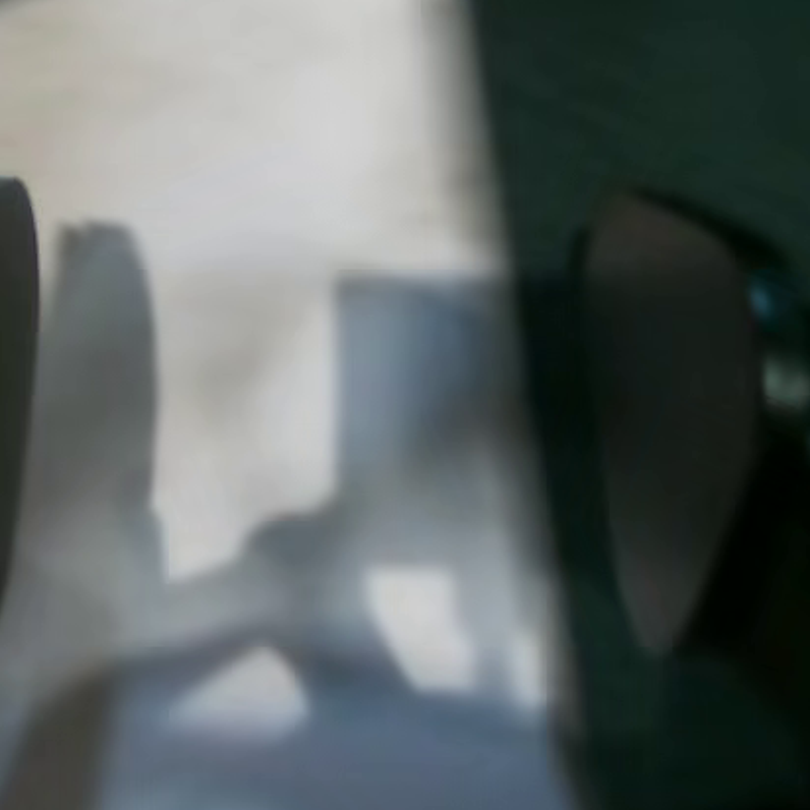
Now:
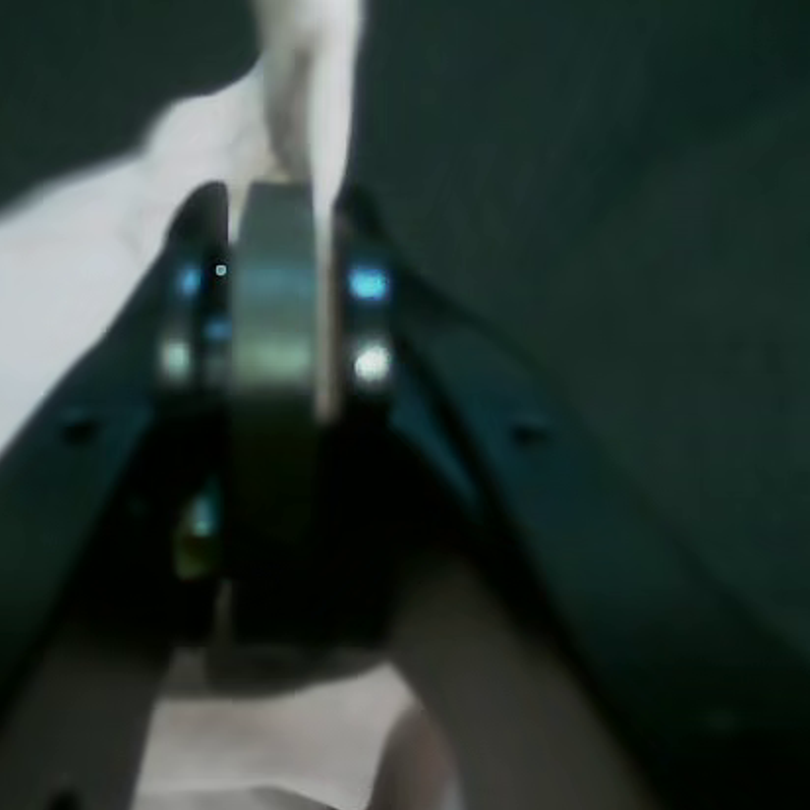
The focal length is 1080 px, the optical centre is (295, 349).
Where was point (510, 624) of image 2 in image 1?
on the gripper
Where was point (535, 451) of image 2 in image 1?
on the gripper
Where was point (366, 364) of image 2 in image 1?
on the gripper
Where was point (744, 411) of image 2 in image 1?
out of view
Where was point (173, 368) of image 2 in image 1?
on the gripper
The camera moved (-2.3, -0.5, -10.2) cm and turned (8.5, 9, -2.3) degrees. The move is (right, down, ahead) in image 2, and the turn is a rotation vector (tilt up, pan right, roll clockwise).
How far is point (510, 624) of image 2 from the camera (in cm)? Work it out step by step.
Match in image 1: it moves with the camera, so can't triangulate
Depth by eye ~ 7.3 cm
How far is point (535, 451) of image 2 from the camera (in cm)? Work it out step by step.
Match in image 1: it moves with the camera, so can't triangulate
Depth by eye ~ 7.9 cm
